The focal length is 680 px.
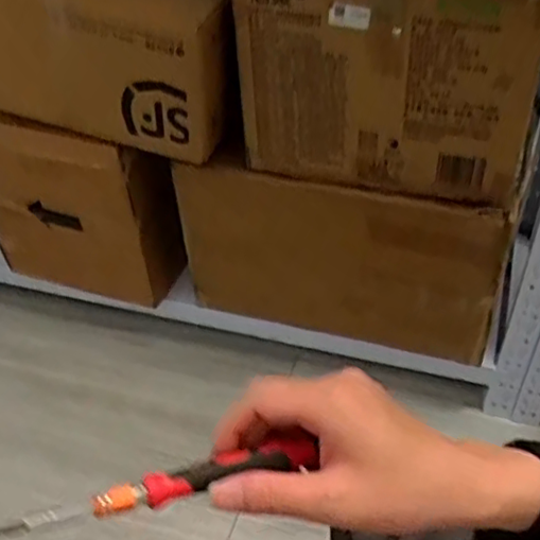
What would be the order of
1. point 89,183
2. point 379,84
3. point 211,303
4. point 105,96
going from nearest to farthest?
point 379,84 < point 105,96 < point 89,183 < point 211,303

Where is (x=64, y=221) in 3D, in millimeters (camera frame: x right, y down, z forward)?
(-341, -81, 1176)

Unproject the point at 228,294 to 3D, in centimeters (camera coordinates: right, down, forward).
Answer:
(-7.2, 4.4, 122.0)

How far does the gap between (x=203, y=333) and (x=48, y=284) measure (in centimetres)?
30.8

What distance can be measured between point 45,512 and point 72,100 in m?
0.658

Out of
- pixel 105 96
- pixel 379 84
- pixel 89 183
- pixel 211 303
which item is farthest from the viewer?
pixel 211 303

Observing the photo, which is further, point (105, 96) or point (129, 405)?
point (129, 405)

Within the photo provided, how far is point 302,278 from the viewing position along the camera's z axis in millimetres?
1147

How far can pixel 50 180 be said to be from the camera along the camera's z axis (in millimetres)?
1122

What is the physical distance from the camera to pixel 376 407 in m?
0.323

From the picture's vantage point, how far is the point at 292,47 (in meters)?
0.874

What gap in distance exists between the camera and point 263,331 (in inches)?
49.73

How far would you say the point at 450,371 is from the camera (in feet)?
3.868

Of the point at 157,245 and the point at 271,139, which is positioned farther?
the point at 157,245

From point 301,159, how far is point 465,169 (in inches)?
9.03

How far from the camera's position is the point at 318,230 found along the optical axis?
105.5 centimetres

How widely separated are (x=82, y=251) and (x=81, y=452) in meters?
0.343

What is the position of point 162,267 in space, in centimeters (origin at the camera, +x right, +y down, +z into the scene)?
(-18.4, -0.3, 120.7)

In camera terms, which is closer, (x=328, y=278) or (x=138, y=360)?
(x=328, y=278)

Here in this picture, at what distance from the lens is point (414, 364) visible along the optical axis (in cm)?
118.5

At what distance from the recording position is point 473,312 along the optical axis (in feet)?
3.423

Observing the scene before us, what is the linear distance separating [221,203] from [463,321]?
0.427 m

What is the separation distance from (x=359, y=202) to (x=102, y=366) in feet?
2.120
